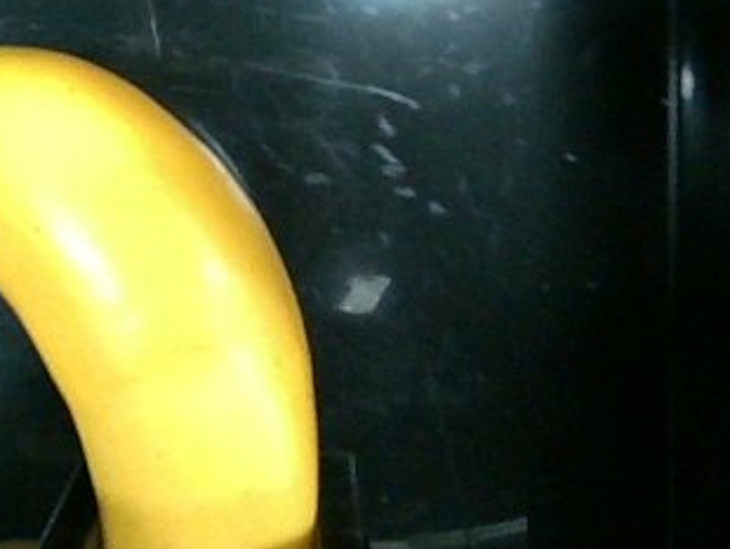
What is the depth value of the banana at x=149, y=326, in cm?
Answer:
Depth: 12.8 cm.
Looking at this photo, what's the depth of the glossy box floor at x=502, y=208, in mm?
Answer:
I'd estimate 177 mm.
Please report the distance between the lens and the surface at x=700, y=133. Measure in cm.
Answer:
17.6 cm.
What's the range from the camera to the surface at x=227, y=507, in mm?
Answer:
133 mm.
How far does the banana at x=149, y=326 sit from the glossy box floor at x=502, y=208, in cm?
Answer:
My estimate is 7.8 cm.
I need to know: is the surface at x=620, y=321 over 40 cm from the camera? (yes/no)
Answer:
No
